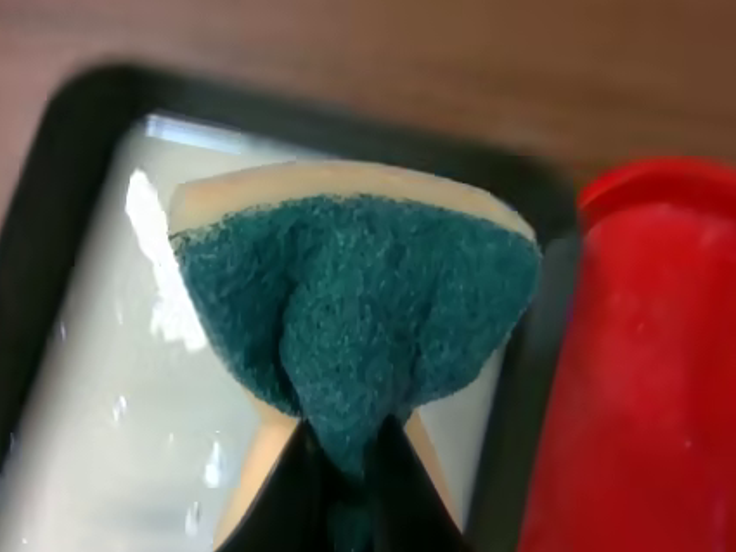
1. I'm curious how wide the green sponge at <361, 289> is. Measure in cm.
3.9
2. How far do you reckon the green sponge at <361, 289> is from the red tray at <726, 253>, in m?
0.198
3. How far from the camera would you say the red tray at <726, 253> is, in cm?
21.5
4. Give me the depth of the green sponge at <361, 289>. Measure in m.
0.078
